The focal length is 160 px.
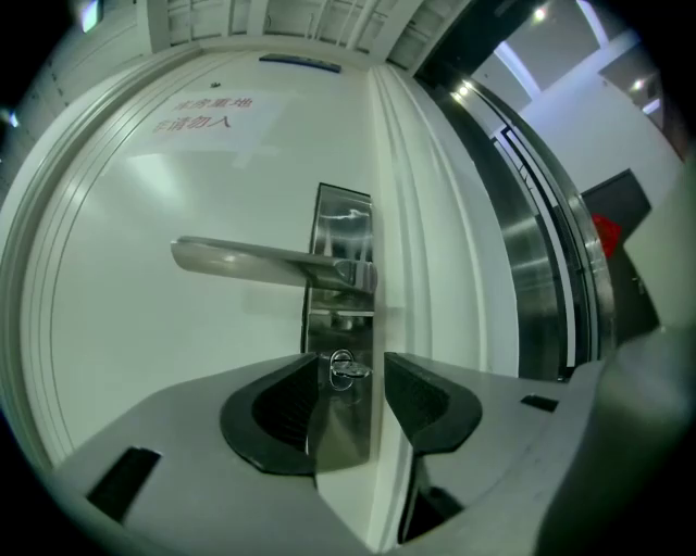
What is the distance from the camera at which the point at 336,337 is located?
0.473 ft

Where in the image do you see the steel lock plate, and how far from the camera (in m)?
(342, 234), 0.176 m

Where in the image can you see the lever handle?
(249, 261)

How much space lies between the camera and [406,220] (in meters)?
0.183

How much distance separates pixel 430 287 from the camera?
0.155 m

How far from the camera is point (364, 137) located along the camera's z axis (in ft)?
0.811

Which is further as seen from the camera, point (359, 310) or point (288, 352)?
point (359, 310)

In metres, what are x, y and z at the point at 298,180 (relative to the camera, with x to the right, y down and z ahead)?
(-0.064, -0.119, 0.182)

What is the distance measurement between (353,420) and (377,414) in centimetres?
2.6

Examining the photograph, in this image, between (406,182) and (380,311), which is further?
(406,182)

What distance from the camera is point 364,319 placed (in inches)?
6.14

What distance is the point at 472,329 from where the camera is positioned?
0.461ft

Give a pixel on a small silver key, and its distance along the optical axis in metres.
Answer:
(344, 367), 0.134 metres

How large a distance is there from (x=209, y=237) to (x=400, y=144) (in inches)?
11.67

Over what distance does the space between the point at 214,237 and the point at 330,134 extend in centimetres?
24.2

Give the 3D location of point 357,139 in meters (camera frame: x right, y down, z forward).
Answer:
(0.012, -0.242, 0.239)

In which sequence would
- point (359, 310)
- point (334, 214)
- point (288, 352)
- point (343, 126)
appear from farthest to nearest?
point (343, 126) > point (334, 214) > point (359, 310) > point (288, 352)

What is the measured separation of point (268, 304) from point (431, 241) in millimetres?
178

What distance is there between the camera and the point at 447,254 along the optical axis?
0.161 metres

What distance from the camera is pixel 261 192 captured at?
0.163m
